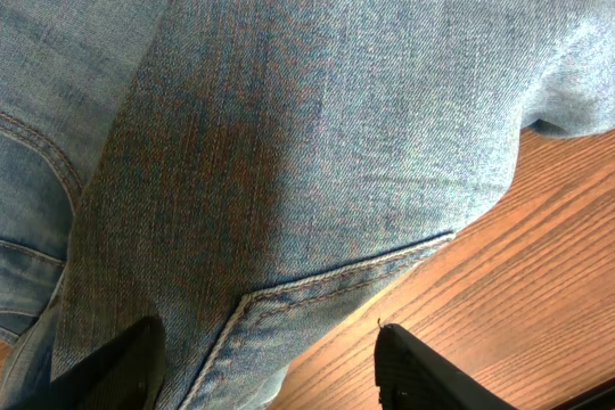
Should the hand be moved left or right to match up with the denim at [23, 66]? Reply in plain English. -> The denim at [23, 66] lies to the gripper's left.
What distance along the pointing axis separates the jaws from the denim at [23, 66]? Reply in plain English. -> The gripper's remaining advance to be level with the denim at [23, 66] is 109 millimetres.
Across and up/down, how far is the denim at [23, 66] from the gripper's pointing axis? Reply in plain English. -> In the gripper's frame, pointing the fingers straight at the denim at [23, 66] calls for a shift of 115 millimetres to the left and 56 millimetres up.
